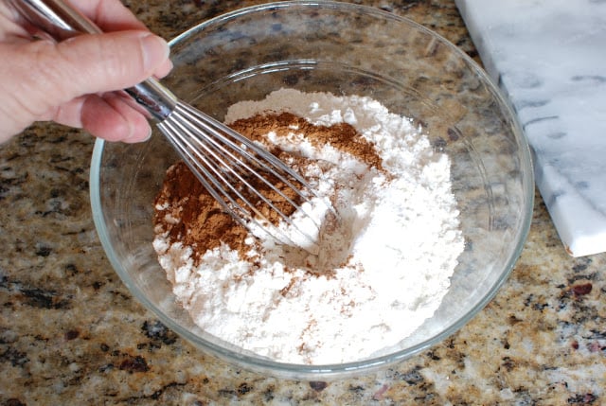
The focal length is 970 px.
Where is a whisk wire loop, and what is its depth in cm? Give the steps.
Position in the image: (236, 169)
Opposite edges: (169, 116), (313, 238)
Span in the image = √((313 - 169)² + (238 - 116)²) = 189 px
Actual span ≈ 9.0 cm
Depth = focal length · actual span / span in the image = 970 · 9.0 / 189 = 46.2 cm
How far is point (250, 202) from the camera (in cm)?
46.5
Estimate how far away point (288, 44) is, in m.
0.545
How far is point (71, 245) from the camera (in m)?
0.501
